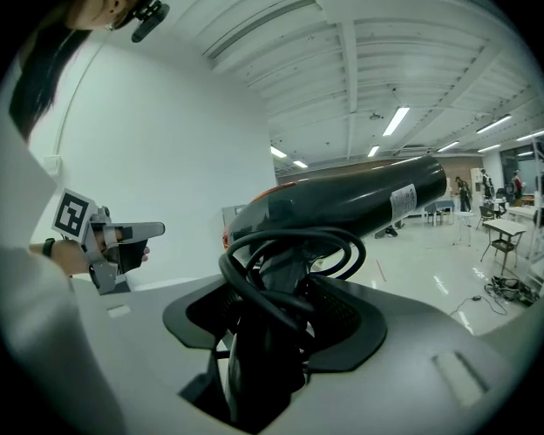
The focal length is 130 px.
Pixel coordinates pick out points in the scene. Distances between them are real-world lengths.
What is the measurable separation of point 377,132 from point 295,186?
4186 mm

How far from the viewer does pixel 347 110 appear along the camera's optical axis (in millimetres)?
1787

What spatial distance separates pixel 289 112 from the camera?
1.929m

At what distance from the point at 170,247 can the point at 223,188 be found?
1.883 ft

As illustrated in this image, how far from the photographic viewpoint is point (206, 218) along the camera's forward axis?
0.863 metres

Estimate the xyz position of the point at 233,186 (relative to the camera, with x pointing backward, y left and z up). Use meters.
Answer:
(-1.093, 0.335, 0.262)

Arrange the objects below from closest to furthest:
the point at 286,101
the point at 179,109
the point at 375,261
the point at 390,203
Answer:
the point at 390,203, the point at 179,109, the point at 286,101, the point at 375,261

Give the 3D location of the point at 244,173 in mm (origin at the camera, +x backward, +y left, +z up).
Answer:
(-1224, 268, 431)

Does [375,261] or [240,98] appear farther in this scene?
[375,261]

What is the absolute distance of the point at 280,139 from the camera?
2957 millimetres

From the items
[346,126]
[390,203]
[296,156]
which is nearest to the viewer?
[390,203]

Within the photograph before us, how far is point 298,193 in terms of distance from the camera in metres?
0.108

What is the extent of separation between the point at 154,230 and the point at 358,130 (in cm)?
392.0

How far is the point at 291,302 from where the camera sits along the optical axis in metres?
0.078

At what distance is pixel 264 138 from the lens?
5.134ft

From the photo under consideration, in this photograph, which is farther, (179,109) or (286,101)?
(286,101)

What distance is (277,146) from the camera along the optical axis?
10.967 ft

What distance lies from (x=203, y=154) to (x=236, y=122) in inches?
23.46

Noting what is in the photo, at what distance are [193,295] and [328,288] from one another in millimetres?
83

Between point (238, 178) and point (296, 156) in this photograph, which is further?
point (296, 156)

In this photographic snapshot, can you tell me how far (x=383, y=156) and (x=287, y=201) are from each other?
603.3cm

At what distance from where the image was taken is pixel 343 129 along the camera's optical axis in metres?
2.528

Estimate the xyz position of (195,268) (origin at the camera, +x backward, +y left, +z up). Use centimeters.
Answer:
(-76.5, 49.6, -33.8)
